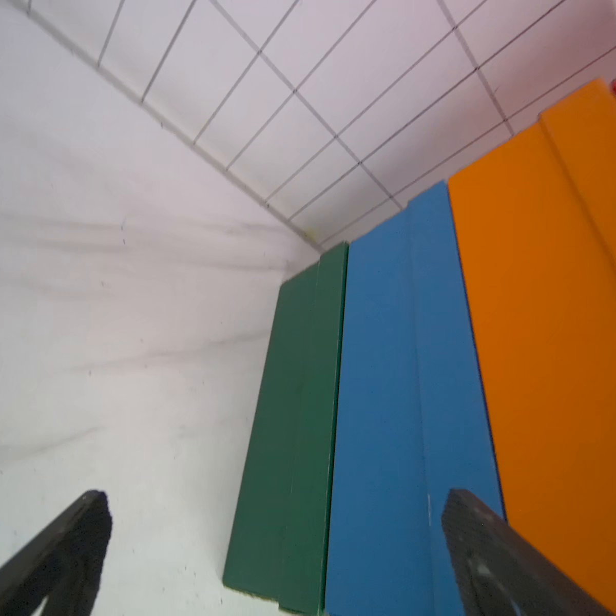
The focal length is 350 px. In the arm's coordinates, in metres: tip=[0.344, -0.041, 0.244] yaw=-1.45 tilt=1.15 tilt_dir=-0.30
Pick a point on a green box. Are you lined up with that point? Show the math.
Green box: at (286, 427)
Where the gripper would land if it went straight down: (43, 511)
Gap right in the picture ≈ 0.173 m
Gap up in the picture ≈ 0.066 m
Picture right, in the arm's axes = (cos(yaw), sin(yaw)) = (cos(-1.45), sin(-1.45)) = (0.121, -0.993)
Picture up, in the arm's axes = (-sin(yaw), cos(yaw)) = (0.993, 0.121)
Move = gap right × picture right + gap up × picture up = 0.173 × (0.121, -0.993) + 0.066 × (0.993, 0.121) = (0.086, -0.164) m
New position = tip + move = (0.344, -0.041) + (0.086, -0.164) = (0.430, -0.205) m
Distance to move = √(0.086² + (-0.164)²) = 0.185 m
Lined up (within 0.02 m)? 0.185 ≥ 0.02, so no
